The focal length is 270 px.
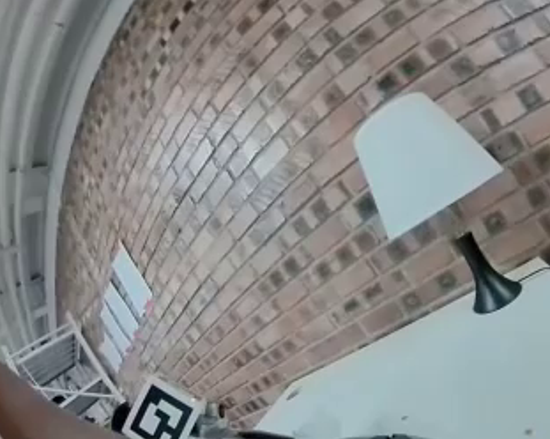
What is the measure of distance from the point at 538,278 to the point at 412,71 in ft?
1.569

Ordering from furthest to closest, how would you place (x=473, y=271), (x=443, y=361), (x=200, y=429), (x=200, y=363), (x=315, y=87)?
(x=200, y=363) > (x=315, y=87) > (x=473, y=271) > (x=443, y=361) > (x=200, y=429)

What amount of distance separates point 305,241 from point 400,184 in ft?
1.198

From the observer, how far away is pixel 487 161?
11.68 inches

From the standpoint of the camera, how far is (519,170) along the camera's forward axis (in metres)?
0.384

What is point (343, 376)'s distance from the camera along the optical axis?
520 millimetres

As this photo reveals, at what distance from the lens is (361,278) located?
60.6 cm

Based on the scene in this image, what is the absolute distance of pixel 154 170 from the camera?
40.68 inches

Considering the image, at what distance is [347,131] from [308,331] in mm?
531

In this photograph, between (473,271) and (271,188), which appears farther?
(271,188)

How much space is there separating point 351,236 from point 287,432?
1.508 feet

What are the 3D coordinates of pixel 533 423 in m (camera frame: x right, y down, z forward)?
(0.194, 0.154, 0.098)

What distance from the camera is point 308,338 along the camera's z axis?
28.49 inches

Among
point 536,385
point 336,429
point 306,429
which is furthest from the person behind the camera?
point 306,429

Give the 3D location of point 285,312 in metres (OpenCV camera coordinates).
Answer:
(0.020, 0.262, 0.759)

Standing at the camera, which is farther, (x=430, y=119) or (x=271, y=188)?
(x=271, y=188)

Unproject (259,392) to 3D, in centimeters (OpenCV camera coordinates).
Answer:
(-10.3, 62.4, 90.1)

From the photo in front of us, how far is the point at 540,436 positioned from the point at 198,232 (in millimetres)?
953

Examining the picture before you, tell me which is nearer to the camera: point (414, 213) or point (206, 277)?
point (414, 213)

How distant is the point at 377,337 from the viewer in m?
0.593

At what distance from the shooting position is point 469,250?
357mm

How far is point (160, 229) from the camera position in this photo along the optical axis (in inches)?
41.69

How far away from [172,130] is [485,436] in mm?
1080
